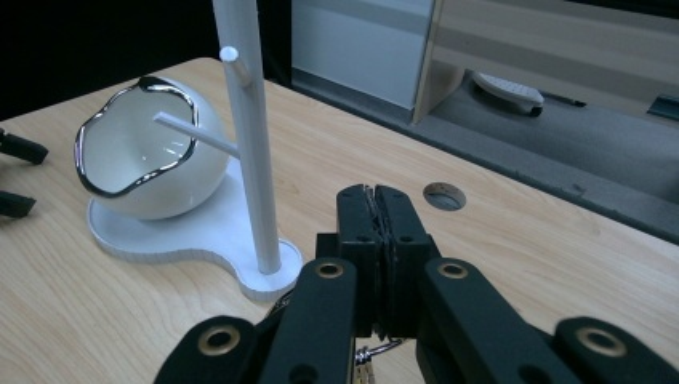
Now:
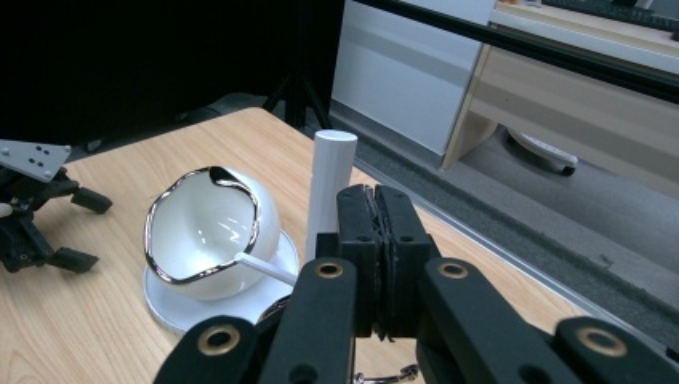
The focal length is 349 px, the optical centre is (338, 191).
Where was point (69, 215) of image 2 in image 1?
[2, 169]
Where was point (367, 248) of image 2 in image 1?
on the gripper
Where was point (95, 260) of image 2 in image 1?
[31, 201]
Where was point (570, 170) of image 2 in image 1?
[538, 110]
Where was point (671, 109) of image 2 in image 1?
[625, 27]
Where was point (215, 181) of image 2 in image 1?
[146, 88]
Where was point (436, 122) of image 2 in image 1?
[401, 76]
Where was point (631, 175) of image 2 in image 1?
[594, 100]
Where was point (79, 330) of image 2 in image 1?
[18, 269]
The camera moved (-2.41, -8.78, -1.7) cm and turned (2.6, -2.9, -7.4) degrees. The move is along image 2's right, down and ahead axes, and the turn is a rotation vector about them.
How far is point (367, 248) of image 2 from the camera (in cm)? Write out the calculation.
In image 1: it moves with the camera, so can't triangulate
Estimated depth ≈ 8.1 cm
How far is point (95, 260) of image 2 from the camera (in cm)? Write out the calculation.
In image 1: (31, 201)
Lens distortion: small
With the camera's turn undone = (31, 201) rotated by (-2.6, 2.9, 7.4) degrees = (61, 179)
Parallax in y = 179 - 260 = -81 px
Pixels from centre = 179 - 191 = -12 px
Depth = (focal length · move down - pixels from centre · move ahead) / parallax = (349 · (-8.78) - (-12) · (-1.7)) / (-81) = (-3064.22 - 20.4) / (-81) = -3084.62 / (-81) = 38.1 cm
